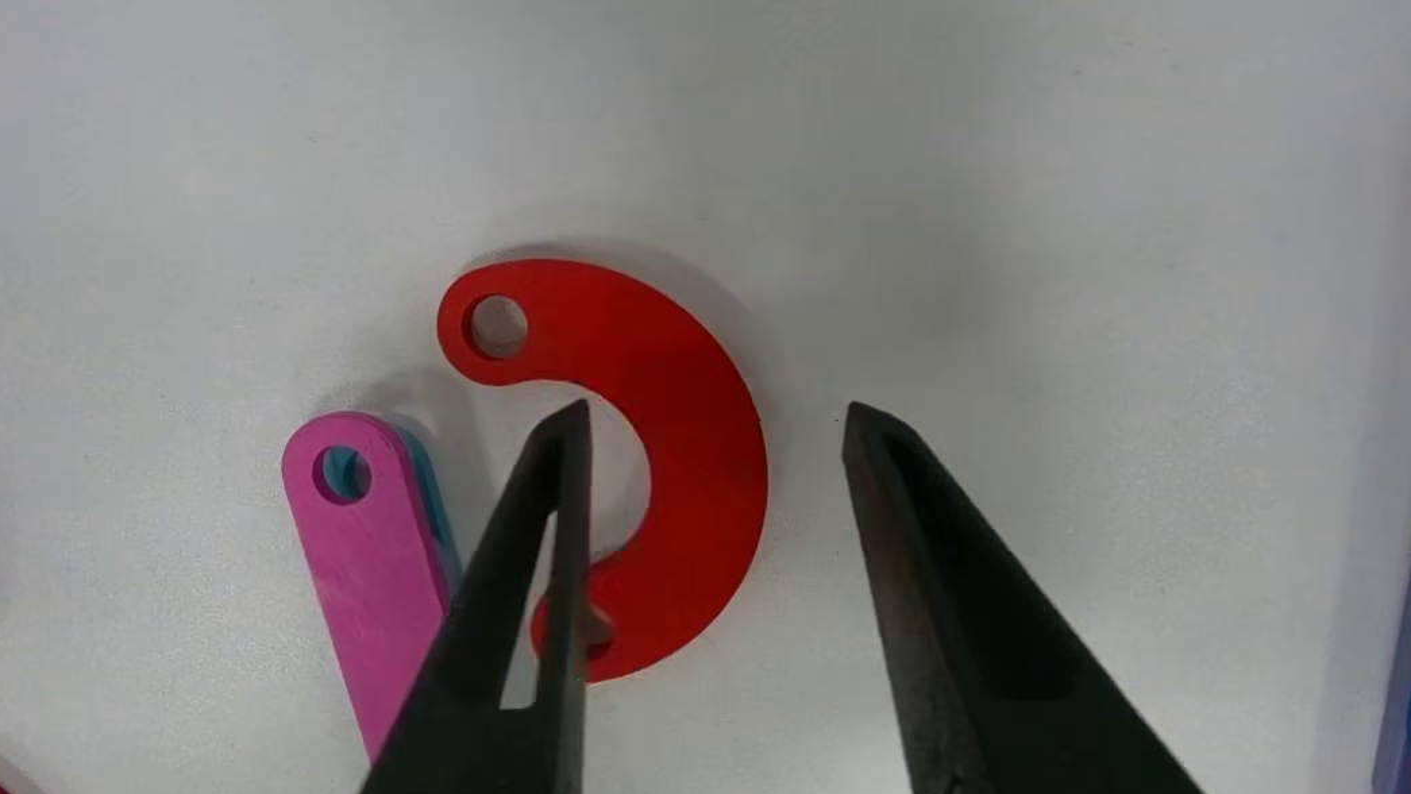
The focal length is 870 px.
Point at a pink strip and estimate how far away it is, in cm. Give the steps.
Pixel: (369, 534)
Opposite edges: (318, 596), (437, 560)
Span in pixels = √((437 - 318)² + (596 - 560)²) = 124 px
Real span ≈ 2.1 cm
Distance from the camera = focal length × real span / span in pixels = 870 × 2.1 / 124 = 14.7 cm
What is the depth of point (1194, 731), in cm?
14.3
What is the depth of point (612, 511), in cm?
14.3
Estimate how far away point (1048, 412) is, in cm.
13.4
